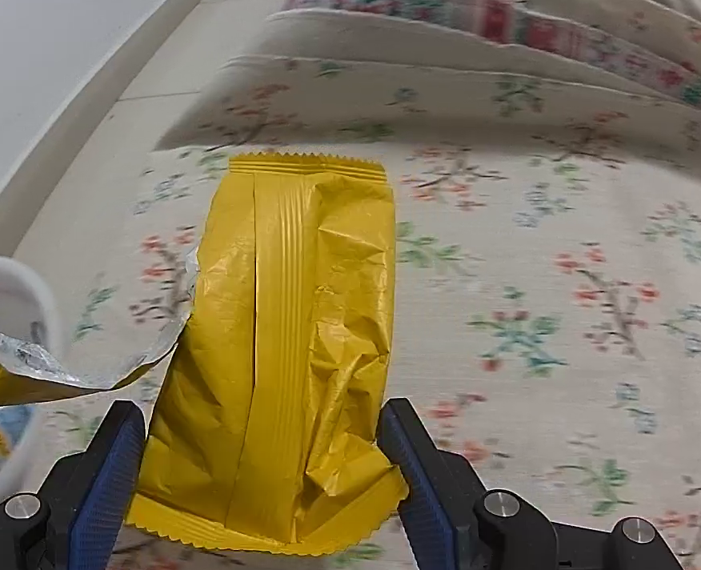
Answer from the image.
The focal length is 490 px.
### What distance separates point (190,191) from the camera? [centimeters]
It's about 25.4 cm away.

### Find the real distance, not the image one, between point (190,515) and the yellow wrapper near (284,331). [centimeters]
Around 4.8 cm.

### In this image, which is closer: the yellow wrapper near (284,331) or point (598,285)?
The nearer one is the yellow wrapper near (284,331).

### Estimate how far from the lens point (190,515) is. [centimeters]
The depth is 9.7 cm.

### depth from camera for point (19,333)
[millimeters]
304 mm, roughly.

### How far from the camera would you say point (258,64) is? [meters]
Depth: 0.251 m.

